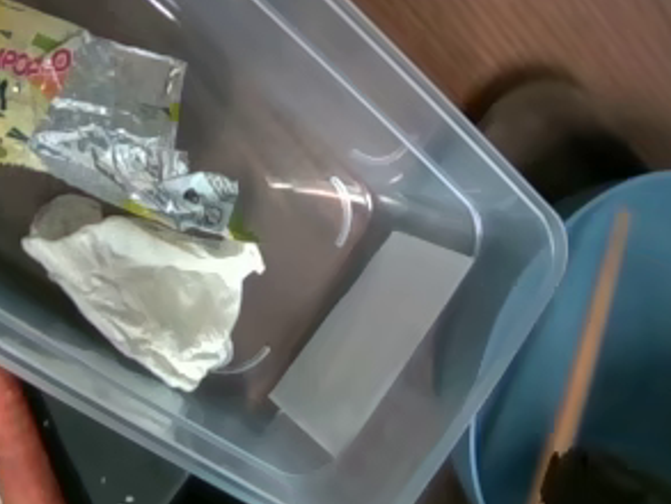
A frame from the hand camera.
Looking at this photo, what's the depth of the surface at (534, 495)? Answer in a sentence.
The surface at (534, 495) has a depth from the camera of 0.420 metres.
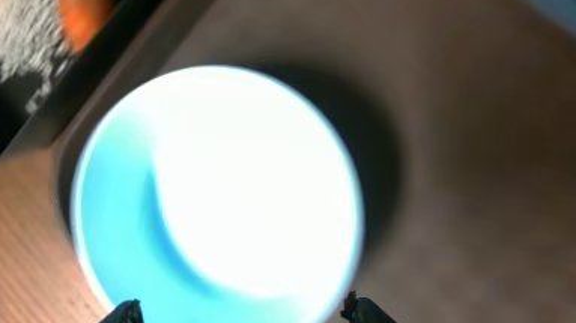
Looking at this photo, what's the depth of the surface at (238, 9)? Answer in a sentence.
The surface at (238, 9) has a depth from the camera of 0.238 metres.
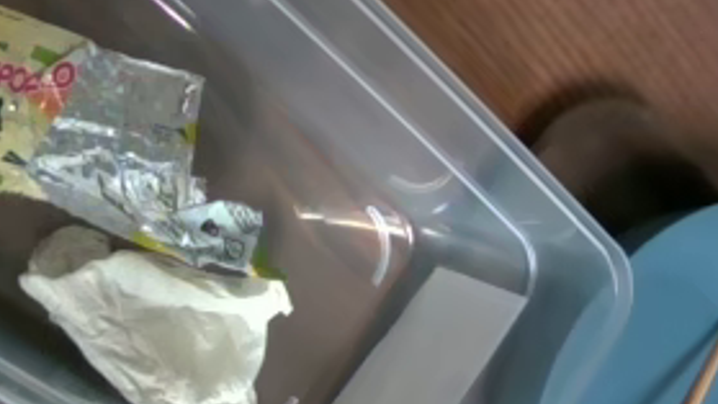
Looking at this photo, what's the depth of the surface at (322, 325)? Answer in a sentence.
The surface at (322, 325) has a depth from the camera of 0.327 metres.
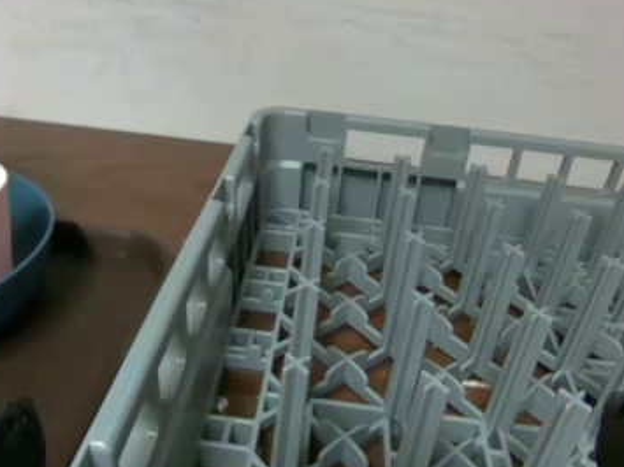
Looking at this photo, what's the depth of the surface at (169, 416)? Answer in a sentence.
The surface at (169, 416) has a depth from the camera of 0.225 metres.
